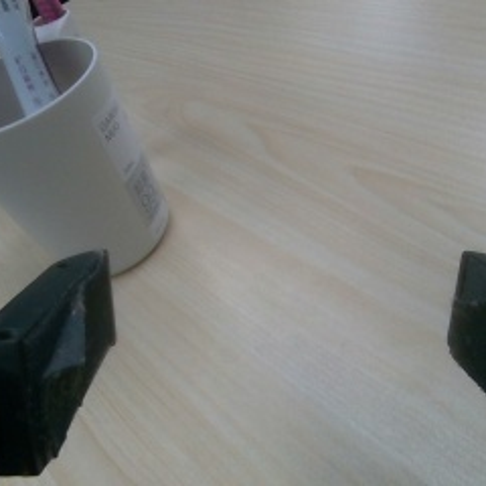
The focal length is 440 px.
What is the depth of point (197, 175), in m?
0.275
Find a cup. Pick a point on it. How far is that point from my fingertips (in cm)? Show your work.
Where the fingertips would meet: pixel (275, 268), depth ~ 11.2 cm
Cup: pixel (55, 169), depth ~ 18.0 cm
Forward = object depth - fingertip depth = 18.0 - 11.2 = 6.8 cm
Right of the fingertips ~ -8.5 cm
Down from the fingertips ~ -3.7 cm
Distance = sqrt(forward**2 + right**2 + down**2) = sqrt(6.8**2 + (-8.5)**2 + (-3.7)**2) = 11.5 cm
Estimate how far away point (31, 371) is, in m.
0.064
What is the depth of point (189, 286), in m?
0.220
